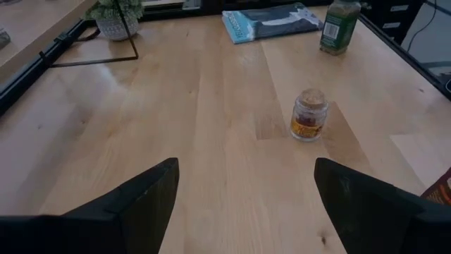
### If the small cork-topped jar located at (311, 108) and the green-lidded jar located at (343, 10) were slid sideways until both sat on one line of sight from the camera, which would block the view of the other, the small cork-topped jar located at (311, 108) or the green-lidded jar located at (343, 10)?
The small cork-topped jar.

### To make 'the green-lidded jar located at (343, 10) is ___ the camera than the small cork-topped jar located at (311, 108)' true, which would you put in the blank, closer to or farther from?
Farther from.

